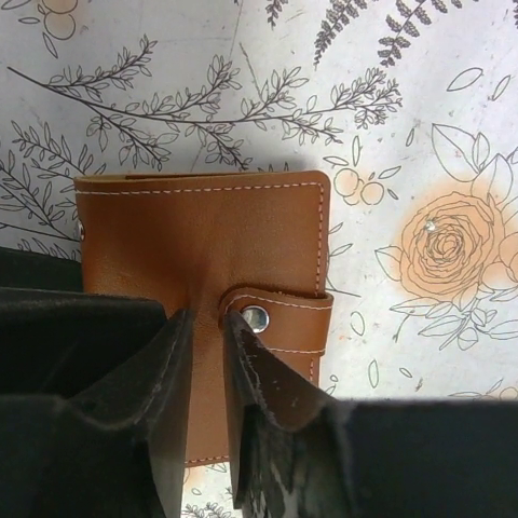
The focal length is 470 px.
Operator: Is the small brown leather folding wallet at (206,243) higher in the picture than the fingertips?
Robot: yes
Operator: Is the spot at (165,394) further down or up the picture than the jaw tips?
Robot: down
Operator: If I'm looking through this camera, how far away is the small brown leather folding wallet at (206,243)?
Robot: 14.3 centimeters
